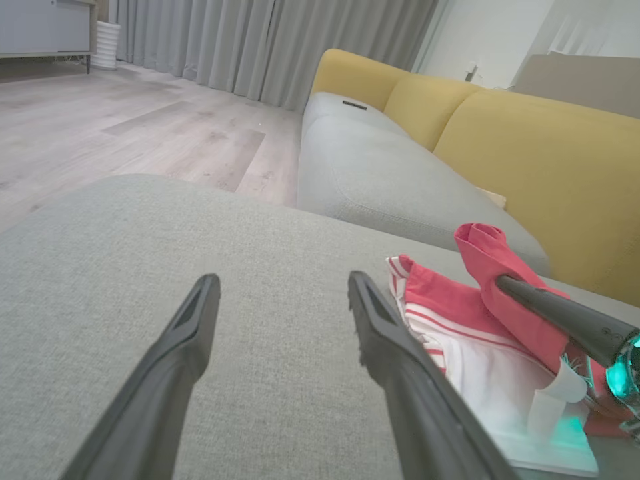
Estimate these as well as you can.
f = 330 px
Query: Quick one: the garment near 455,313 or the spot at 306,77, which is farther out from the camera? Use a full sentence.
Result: From the camera's viewpoint, the farther of the spot at 306,77 and the garment near 455,313 is the spot at 306,77.
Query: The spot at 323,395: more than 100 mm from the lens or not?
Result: Yes.
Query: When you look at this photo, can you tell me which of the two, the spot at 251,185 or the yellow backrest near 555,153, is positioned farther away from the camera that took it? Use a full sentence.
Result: In this photo, of the spot at 251,185 and the yellow backrest near 555,153, the more distant one is the spot at 251,185.
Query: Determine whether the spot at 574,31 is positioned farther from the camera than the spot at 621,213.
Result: Yes.
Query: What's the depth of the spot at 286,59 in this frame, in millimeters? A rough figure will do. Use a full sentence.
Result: The spot at 286,59 has a depth from the camera of 3442 mm.
